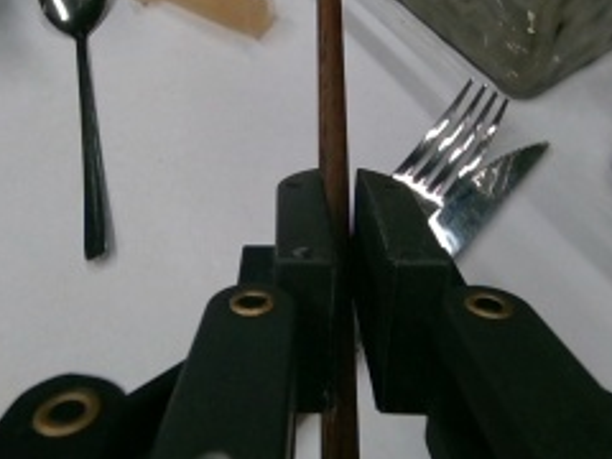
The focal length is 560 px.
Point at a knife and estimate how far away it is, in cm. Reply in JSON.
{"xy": [480, 192], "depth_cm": 19.4}
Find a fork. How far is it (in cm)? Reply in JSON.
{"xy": [447, 154], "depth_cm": 20.4}
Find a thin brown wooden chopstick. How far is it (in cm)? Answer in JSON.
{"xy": [340, 416], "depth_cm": 7.9}
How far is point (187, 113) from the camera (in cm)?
24.4
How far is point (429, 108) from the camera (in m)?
0.223
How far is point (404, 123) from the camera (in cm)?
22.1
